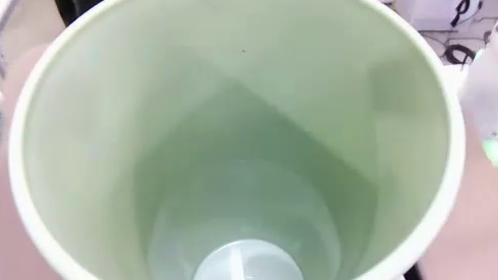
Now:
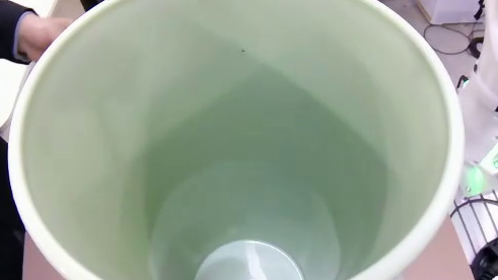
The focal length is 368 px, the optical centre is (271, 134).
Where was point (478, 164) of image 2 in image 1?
[496, 137]
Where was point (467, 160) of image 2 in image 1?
[485, 134]
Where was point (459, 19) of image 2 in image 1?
[435, 27]
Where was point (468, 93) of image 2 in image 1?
[488, 57]
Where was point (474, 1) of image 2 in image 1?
[450, 8]
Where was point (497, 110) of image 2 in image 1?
out of view
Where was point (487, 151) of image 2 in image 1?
out of view
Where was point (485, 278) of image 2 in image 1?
out of view
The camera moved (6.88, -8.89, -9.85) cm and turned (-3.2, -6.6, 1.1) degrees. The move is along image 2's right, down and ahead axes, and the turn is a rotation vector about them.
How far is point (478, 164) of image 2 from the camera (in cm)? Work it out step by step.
Match in image 1: (496, 137)
Lens distortion: too large to triangulate
Depth ≈ 61.1 cm
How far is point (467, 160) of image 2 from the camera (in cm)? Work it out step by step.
Match in image 1: (485, 134)
Lens distortion: too large to triangulate
Depth ≈ 62.4 cm
